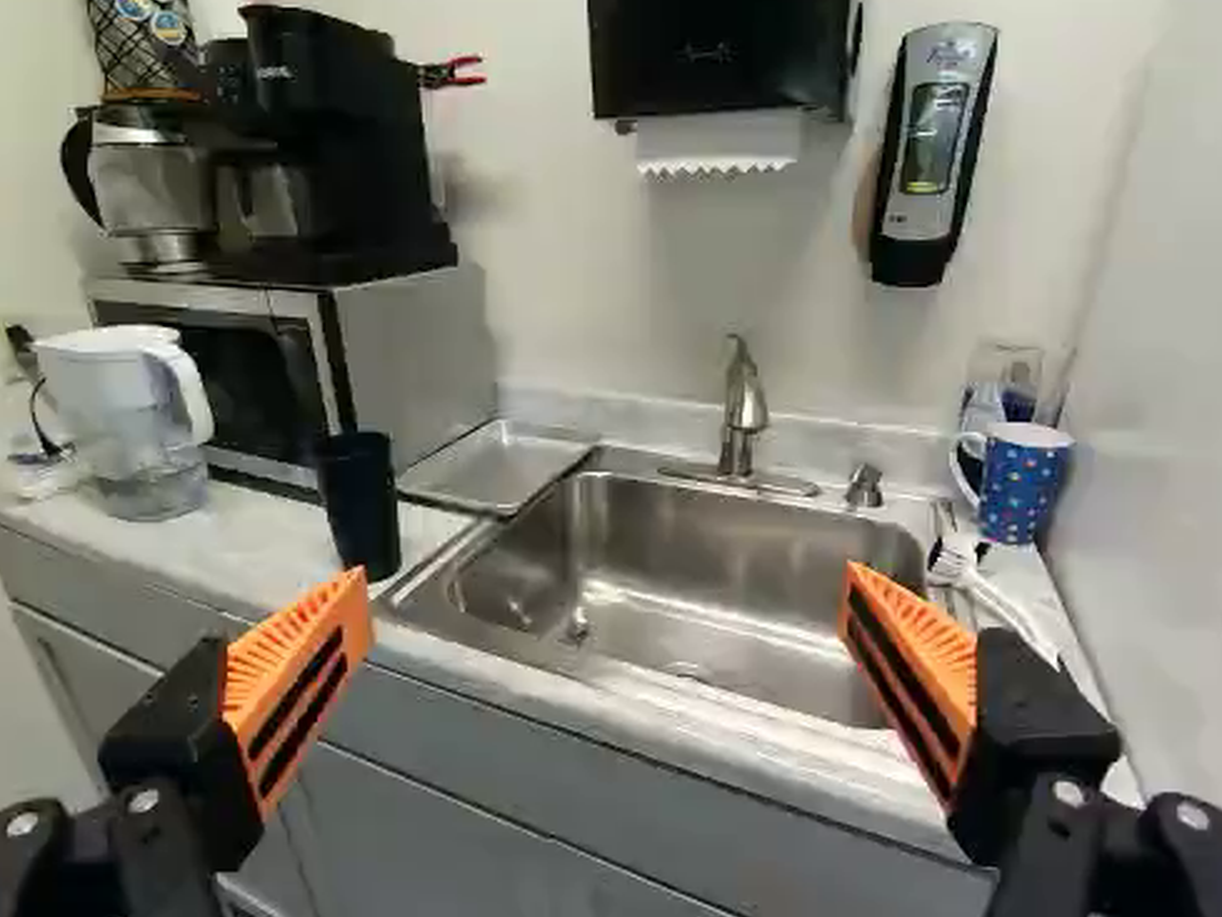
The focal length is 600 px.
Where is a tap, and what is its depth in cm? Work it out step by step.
Position in the image: (745, 416)
Edges: (740, 477), (750, 352)
Apparent size = √((750 − 740)² + (477 − 352)²) = 125 px
True size ≈ 19.3 cm
Depth = focal length × true size / apparent size = 600 × 19.3 / 125 = 92.6 cm
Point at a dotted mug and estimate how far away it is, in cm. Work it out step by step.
Position in the image: (1023, 453)
Edges: (1009, 543), (1016, 424)
Apparent size = √((1016 − 1009)² + (543 − 424)²) = 119 px
True size ≈ 14.9 cm
Depth = focal length × true size / apparent size = 600 × 14.9 / 119 = 75.1 cm
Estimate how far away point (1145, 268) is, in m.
0.58
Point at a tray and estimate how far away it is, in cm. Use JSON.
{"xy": [503, 465], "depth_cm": 96.4}
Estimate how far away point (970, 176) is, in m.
0.71
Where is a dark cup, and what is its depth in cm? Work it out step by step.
Position in the image: (353, 460)
Edges: (350, 433), (369, 582)
Apparent size = √((369 − 350)² + (582 − 433)²) = 150 px
True size ≈ 17.9 cm
Depth = focal length × true size / apparent size = 600 × 17.9 / 150 = 71.6 cm
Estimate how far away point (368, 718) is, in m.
0.70
